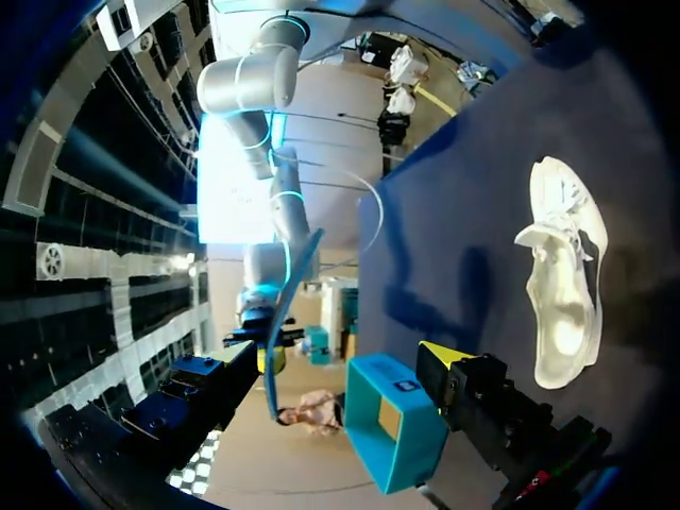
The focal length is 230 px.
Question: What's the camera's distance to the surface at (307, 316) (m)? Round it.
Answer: Roughly 2.3 m.

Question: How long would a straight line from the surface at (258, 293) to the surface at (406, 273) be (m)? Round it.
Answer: Roughly 0.4 m.

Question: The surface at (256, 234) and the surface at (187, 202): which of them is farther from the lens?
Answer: The surface at (187, 202).

